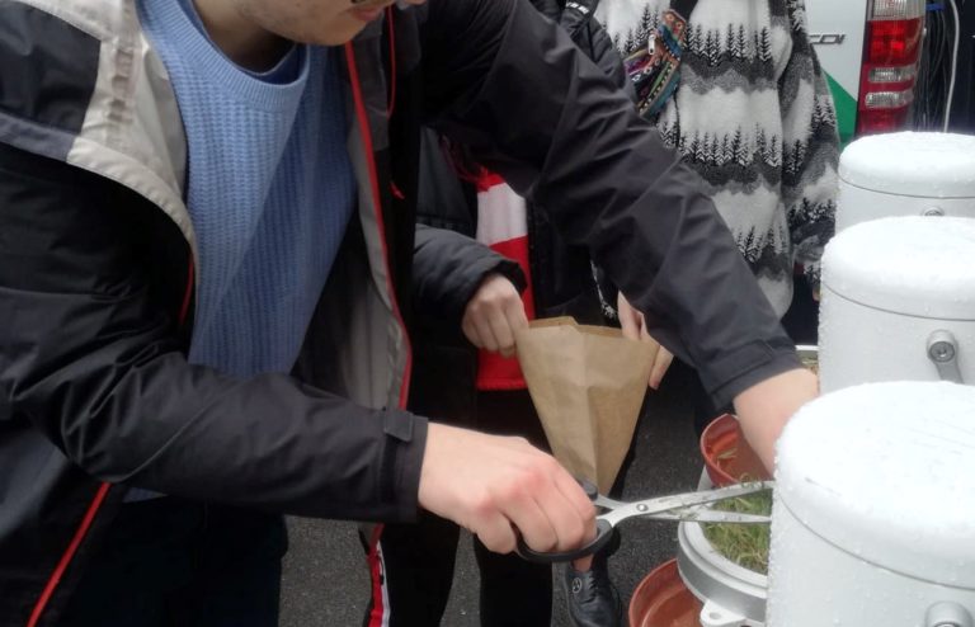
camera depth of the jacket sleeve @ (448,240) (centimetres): 196.7
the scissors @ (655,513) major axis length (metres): 0.224
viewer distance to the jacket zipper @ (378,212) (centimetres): 166.2
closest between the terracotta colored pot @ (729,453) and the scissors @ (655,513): scissors
